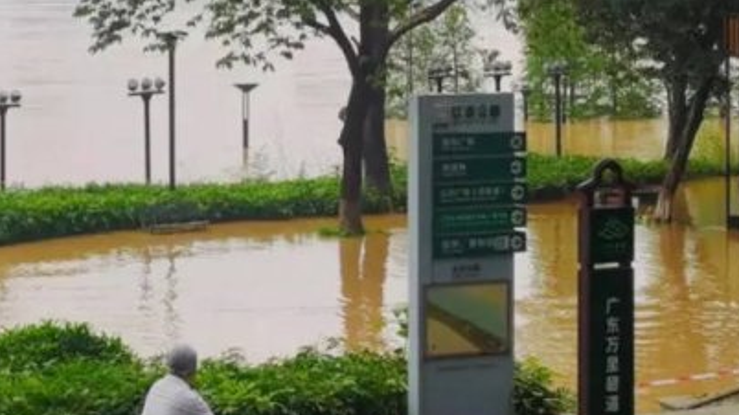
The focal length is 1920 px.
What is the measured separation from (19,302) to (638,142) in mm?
25491

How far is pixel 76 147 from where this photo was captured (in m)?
46.9

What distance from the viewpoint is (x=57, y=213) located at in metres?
27.0

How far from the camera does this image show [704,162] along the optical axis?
3576 centimetres

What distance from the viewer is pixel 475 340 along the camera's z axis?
35.8 feet

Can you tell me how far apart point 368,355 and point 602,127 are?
124 feet

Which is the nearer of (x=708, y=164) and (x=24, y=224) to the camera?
(x=24, y=224)

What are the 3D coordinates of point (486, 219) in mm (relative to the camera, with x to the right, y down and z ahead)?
(668, 68, 10995)

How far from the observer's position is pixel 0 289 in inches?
874

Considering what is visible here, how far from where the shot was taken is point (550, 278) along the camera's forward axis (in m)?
22.7

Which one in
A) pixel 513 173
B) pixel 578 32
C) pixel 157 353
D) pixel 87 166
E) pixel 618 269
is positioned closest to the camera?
pixel 618 269

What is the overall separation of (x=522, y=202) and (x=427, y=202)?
25.1 inches

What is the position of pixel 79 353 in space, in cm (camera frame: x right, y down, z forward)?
(-193, 97, 1273)

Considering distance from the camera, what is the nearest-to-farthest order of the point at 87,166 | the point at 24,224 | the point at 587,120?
the point at 24,224 < the point at 87,166 < the point at 587,120

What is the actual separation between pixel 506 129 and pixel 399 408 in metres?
1.72

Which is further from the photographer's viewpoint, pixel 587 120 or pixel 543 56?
pixel 587 120

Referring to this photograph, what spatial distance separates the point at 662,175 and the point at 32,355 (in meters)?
22.4

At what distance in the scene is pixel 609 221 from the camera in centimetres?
781

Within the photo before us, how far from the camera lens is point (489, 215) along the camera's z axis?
11.0m

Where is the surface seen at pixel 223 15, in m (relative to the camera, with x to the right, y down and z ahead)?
(-2.17, -2.85, 28.35)

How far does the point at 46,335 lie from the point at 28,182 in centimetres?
2341

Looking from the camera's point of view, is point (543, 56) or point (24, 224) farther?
point (543, 56)

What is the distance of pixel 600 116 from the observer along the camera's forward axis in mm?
48481
